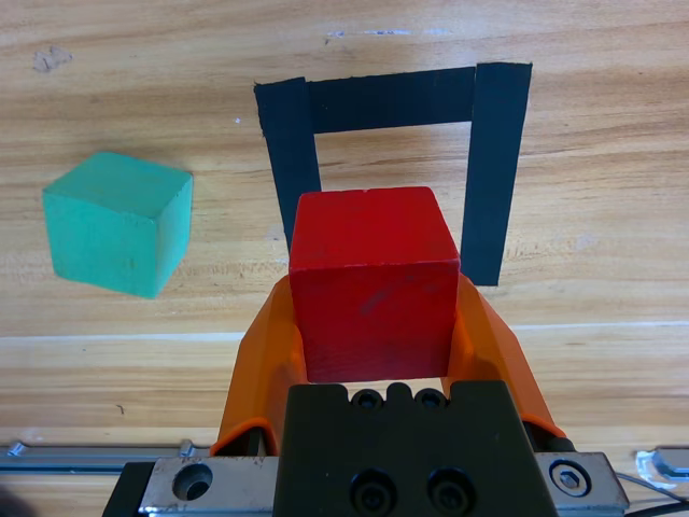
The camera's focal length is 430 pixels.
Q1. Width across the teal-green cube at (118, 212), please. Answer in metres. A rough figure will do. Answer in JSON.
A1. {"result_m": 0.06}

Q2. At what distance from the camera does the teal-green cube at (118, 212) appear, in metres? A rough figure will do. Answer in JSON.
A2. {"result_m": 0.15}

